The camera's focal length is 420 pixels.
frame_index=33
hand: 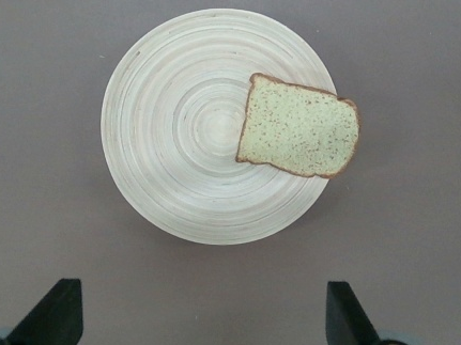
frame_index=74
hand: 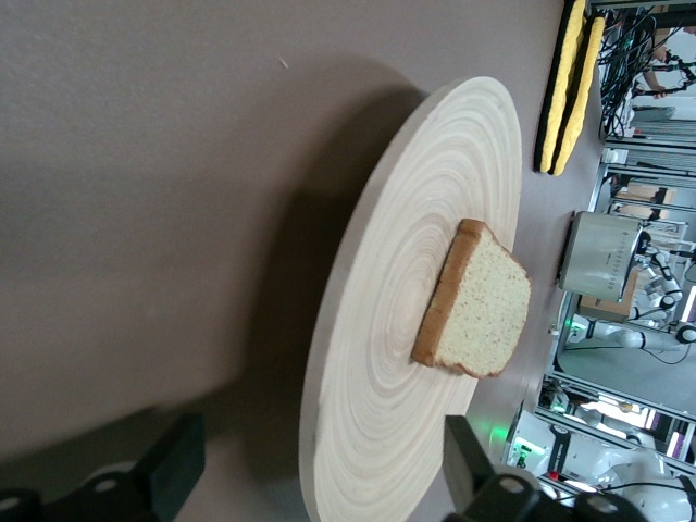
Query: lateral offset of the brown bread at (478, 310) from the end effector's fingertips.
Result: Roughly 4.4 inches to the right for the brown bread at (478, 310).
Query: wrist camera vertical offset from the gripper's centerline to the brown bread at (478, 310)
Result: I'd say 0.4 inches up.
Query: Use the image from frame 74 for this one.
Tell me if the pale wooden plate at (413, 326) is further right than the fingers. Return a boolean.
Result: true
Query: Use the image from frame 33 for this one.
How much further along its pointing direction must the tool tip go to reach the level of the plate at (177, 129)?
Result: Approximately 15.2 inches.
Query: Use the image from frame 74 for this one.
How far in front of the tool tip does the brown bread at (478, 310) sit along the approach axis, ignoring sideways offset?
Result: Something like 7.0 inches.
